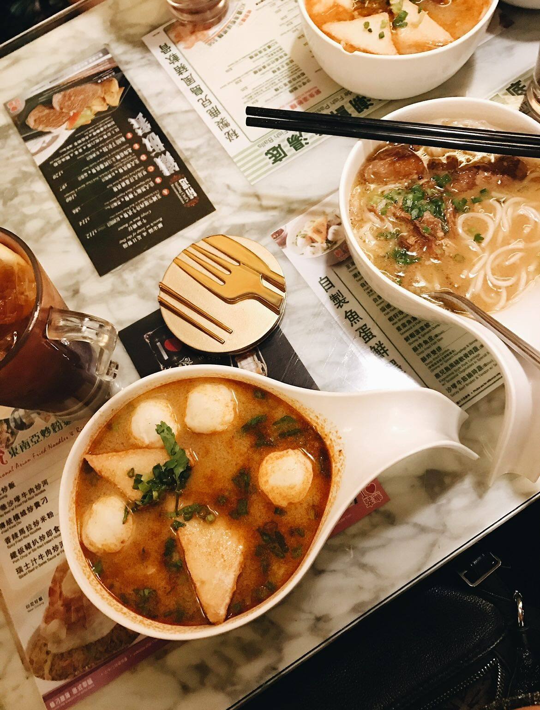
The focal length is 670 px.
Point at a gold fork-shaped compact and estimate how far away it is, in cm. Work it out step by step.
Pixel: (223, 294)
Edge pixels: (161, 309), (284, 278)
Size in the image = √((284 − 161)² + (309 − 278)²) = 127 px
Real size ≈ 8.0 cm
Distance from the camera = focal length × real size ÷ size in the image = 670 × 8.0 ÷ 127 = 42.2 cm
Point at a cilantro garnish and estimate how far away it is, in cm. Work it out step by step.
Pixel: (164, 472)
Edge pixels: (136, 510), (173, 434)
Size in the image = √((173 − 136)² + (510 − 434)²) = 85 px
Real size ≈ 4.5 cm
Distance from the camera = focal length × real size ÷ size in the image = 670 × 4.5 ÷ 85 = 35.5 cm
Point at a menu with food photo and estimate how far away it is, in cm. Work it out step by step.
Pixel: (108, 162)
Edge pixels: (52, 79), (161, 241)
Size in the image = √((161 − 52)² + (241 − 79)²) = 195 px
Real size ≈ 14.0 cm
Distance from the camera = focal length × real size ÷ size in the image = 670 × 14.0 ÷ 195 = 48.1 cm
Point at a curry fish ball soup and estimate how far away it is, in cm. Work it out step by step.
Pixel: (201, 500)
Edge pixels: (95, 574), (308, 421)
Size in the image = √((308 − 95)² + (574 − 421)²) = 262 px
Real size ≈ 14.1 cm
Distance from the camera = focal length × real size ÷ size in the image = 670 × 14.1 ÷ 262 = 36.1 cm
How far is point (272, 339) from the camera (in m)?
0.425
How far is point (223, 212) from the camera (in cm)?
45.8
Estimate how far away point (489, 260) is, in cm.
37.8
